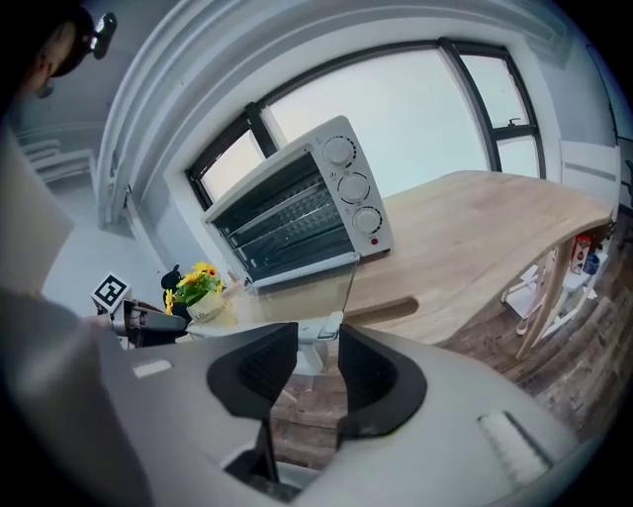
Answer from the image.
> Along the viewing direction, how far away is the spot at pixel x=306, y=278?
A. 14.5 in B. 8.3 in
A. 14.5 in
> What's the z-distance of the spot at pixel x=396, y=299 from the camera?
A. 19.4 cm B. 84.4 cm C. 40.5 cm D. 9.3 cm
A. 19.4 cm
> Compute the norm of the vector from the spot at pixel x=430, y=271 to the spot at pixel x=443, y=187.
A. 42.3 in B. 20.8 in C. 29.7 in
B. 20.8 in
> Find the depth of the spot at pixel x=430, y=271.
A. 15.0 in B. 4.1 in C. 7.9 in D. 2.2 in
C. 7.9 in
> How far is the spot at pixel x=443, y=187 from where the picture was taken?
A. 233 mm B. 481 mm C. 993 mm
B. 481 mm
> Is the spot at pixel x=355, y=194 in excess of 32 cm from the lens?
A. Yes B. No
B. No
